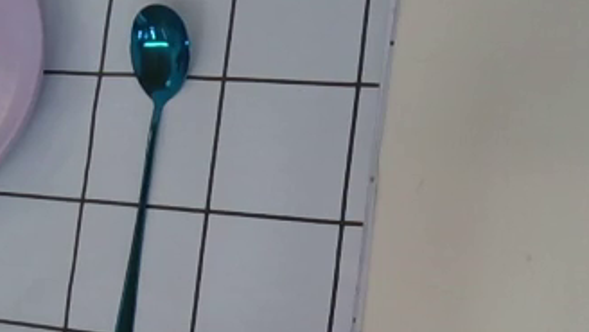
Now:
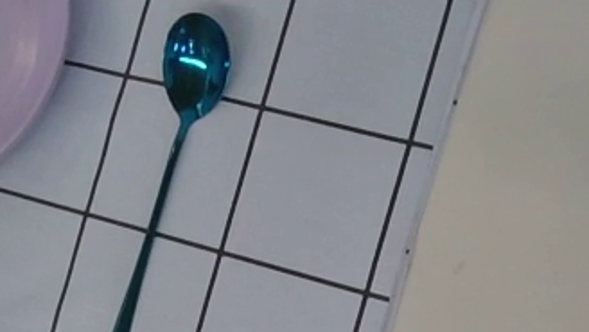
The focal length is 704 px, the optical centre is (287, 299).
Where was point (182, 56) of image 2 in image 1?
[146, 42]
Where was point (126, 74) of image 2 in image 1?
[100, 72]
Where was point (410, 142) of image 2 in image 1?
[358, 84]
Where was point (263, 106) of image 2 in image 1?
[224, 78]
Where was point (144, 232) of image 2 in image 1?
[136, 206]
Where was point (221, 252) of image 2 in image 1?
[208, 211]
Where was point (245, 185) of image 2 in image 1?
[219, 149]
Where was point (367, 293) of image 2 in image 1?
[342, 222]
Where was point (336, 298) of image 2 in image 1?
[316, 232]
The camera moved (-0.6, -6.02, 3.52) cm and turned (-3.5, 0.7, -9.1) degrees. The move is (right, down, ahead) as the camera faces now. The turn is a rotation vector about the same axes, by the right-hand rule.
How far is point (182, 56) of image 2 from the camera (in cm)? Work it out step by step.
In image 1: (146, 42)
Lens distortion: small
Without the rotation = (146, 42) rotated by (3.5, -0.7, 9.1) degrees = (180, -29)
Disparity in y = -29 - 56 = -85 px
Pixels from centre = -29 - 299 = -328 px
Depth = (focal length * move down - pixels from centre * move ahead) / disparity = (704 * (-6.02) - (-328) * 3.52) / (-85) = (-4238.08 - (-1154.56)) / (-85) = -3083.52 / (-85) = 36.3 cm
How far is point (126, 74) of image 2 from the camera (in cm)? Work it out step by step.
In image 1: (100, 72)
Lens distortion: small
Without the rotation = (100, 72) rotated by (3.5, -0.7, 9.1) degrees = (129, -6)
Disparity in y = -6 - 74 = -80 px
Pixels from centre = -6 - 299 = -305 px
Depth = (focal length * move down - pixels from centre * move ahead) / disparity = (704 * (-6.02) - (-305) * 3.52) / (-80) = (-4238.08 - (-1073.6)) / (-80) = -3164.48 / (-80) = 39.6 cm
